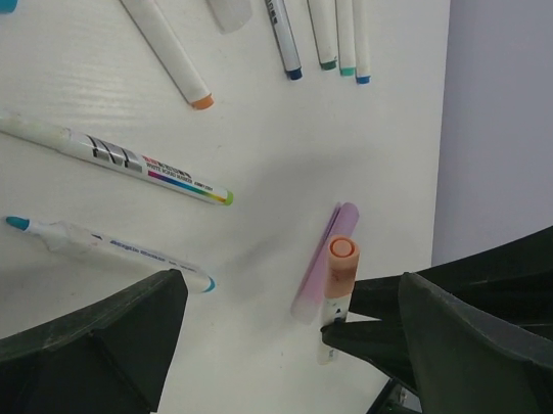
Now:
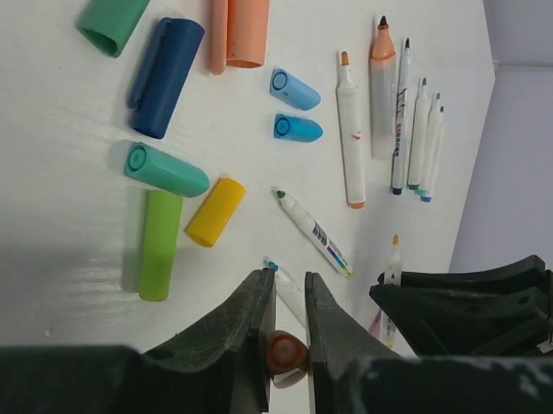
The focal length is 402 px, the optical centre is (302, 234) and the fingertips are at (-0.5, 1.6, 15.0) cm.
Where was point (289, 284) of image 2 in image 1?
[72, 238]
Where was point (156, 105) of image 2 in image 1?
out of view
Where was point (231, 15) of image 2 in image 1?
out of view
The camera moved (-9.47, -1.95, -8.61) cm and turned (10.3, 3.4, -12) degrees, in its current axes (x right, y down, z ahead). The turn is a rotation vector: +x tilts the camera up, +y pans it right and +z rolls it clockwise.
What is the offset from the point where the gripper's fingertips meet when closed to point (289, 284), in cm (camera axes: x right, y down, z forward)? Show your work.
Match in image 1: (72, 238)
Lens distortion: small
With the camera's turn undone = (72, 238) rotated by (-10.3, -3.4, 12) degrees = (34, 259)
Shift in x = 34 - 289 = -255 px
Pixels from centre = 34 - 302 = -268 px
Depth = (focal length × move right - pixels from centre × move ahead) / shift = (402 × (-9.47) - (-268) × (-8.61)) / (-255) = (-3806.94 - 2307.48) / (-255) = -6114.42 / (-255) = 24.0 cm
Right of the camera = (x - centre x) × depth / focal length = (289 - 302) × 24.0 / 402 = -0.8 cm
Down from the camera = (y - centre y) × depth / focal length = (284 - 234) × 24.0 / 402 = 3.0 cm
Offset = (right, down, depth) - fingertips = (-0.8, 3.0, 24.0) - (-0.5, 1.6, 15.0) = (-0.3, 1.4, 9.0) cm
Between the fingers? no
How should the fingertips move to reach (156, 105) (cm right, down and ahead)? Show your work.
Match in image 1: out of view, so can't triangulate
Depth by eye ≈ 13.2 cm
Right of the camera = (x - centre x) × depth / focal length = (156 - 302) × 13.2 / 402 = -4.8 cm
Down from the camera = (y - centre y) × depth / focal length = (105 - 234) × 13.2 / 402 = -4.2 cm
Offset = (right, down, depth) - fingertips = (-4.8, -4.2, 13.2) - (-0.5, 1.6, 15.0) = (-4.3, -5.8, -1.8) cm
Between the fingers? no
